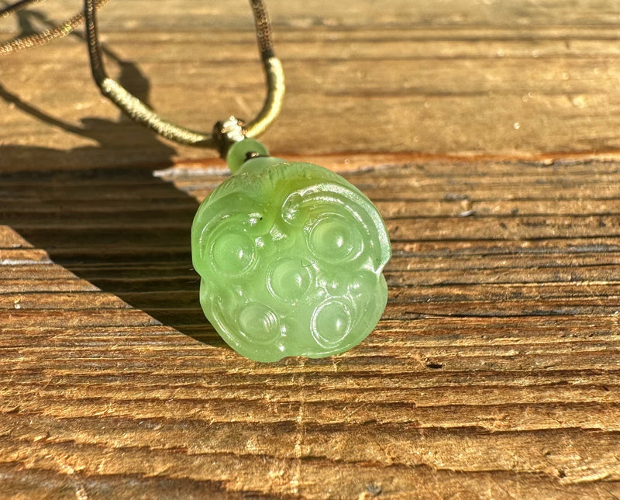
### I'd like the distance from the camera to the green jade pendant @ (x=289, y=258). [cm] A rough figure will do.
about 10 cm

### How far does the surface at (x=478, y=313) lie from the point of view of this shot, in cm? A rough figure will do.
about 10 cm

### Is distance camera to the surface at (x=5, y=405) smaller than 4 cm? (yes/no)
no

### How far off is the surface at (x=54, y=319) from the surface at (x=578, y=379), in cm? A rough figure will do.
about 5 cm

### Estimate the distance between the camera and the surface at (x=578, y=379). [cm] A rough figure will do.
about 9 cm

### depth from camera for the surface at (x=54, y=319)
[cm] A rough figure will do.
about 10 cm

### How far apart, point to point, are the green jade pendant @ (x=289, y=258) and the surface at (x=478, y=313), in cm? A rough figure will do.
about 2 cm

